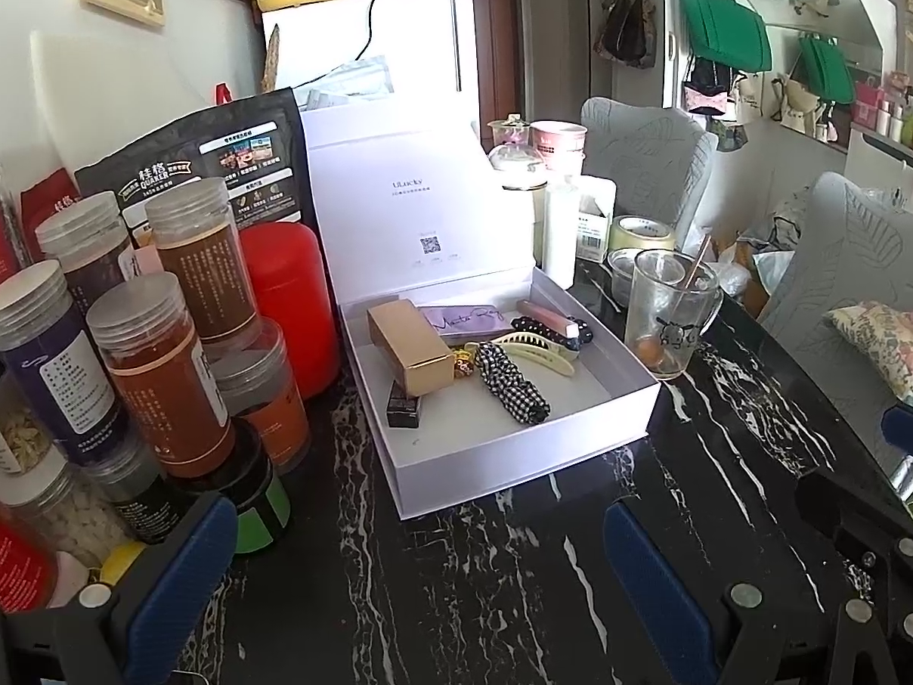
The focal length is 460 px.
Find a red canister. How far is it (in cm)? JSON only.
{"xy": [286, 299], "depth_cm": 36.9}
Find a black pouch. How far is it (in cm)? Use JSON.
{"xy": [207, 163], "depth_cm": 39.0}
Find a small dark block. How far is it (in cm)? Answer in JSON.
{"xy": [405, 409], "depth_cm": 38.8}
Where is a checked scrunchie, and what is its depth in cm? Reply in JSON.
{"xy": [513, 390], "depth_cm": 39.4}
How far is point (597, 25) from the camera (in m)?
2.254
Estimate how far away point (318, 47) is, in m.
0.893
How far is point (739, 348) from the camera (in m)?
0.450
